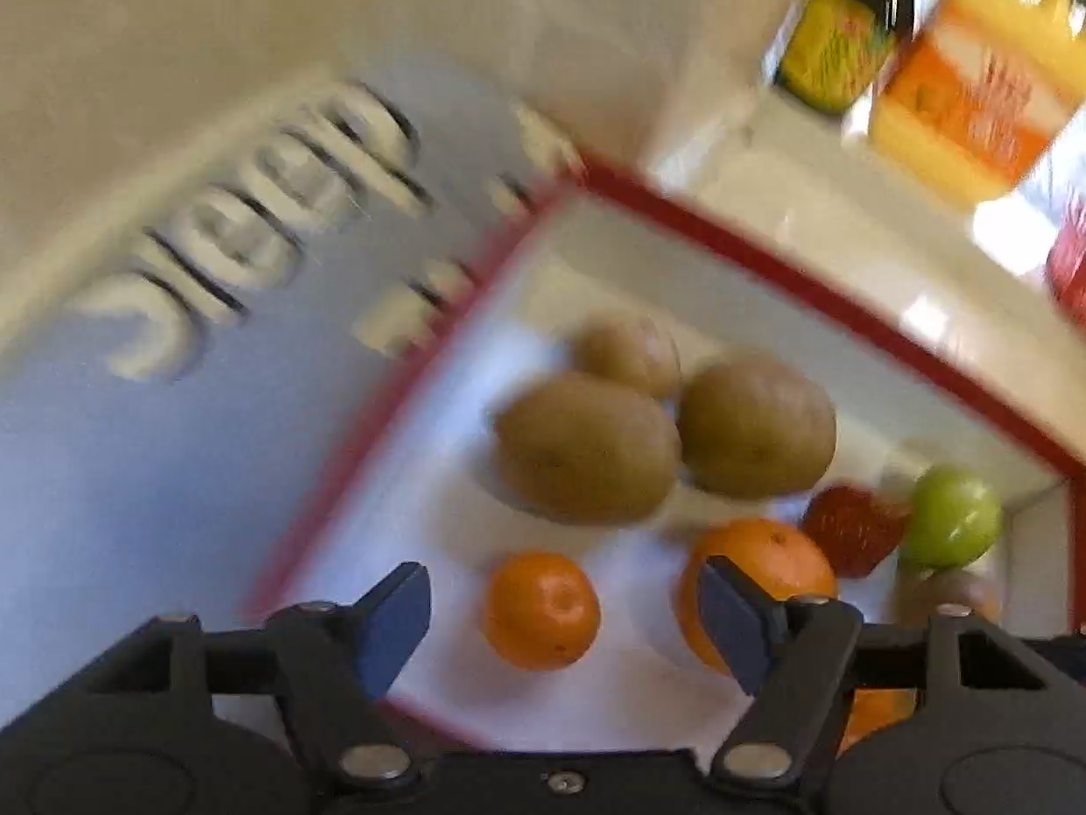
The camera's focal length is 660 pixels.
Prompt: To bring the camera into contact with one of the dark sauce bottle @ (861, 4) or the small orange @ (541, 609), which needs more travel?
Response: the dark sauce bottle

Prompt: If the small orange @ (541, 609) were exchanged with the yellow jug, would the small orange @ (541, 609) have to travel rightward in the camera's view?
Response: yes

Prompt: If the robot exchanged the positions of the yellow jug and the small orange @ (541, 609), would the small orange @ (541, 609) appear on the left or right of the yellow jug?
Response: right

